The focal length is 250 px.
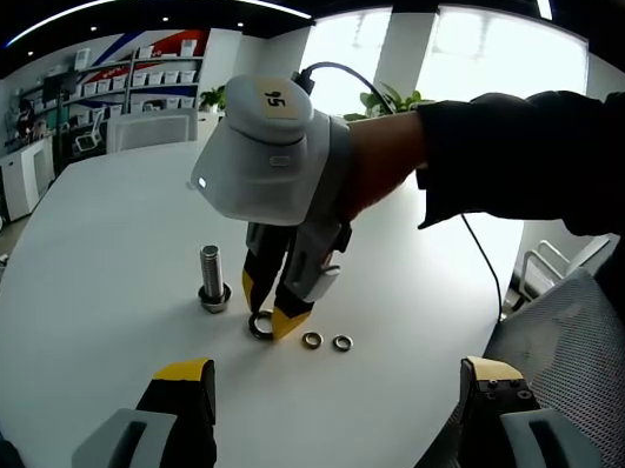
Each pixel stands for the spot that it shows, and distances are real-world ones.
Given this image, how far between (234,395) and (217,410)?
0.066 ft

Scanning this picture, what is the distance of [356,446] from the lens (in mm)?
133

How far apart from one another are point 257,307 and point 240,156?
0.17m

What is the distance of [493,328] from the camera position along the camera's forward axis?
0.872 feet

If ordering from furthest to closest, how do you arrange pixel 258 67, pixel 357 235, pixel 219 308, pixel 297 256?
pixel 258 67
pixel 357 235
pixel 219 308
pixel 297 256

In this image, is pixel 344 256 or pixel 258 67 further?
pixel 258 67

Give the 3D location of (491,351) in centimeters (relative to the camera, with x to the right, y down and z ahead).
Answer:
(22.6, 14.5, 23.1)

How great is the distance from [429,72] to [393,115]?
3347 mm

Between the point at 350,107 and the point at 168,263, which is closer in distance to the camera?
the point at 168,263

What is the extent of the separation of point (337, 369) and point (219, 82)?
534.8 centimetres

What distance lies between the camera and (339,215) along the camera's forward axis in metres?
0.15

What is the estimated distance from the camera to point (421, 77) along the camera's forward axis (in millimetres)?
2523

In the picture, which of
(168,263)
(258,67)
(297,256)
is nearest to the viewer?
(297,256)

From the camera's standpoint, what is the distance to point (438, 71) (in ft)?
7.72

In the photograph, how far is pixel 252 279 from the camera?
0.22 metres

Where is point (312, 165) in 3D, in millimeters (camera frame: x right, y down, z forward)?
(0, -33, 117)

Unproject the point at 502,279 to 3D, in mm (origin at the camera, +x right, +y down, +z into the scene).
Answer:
(384, 85, 395)

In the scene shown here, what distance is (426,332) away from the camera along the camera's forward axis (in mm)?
250

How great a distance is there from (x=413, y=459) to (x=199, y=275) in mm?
285

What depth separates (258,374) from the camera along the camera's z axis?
178 millimetres

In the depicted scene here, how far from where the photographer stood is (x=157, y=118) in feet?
2.83

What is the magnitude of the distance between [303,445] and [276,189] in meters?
0.17
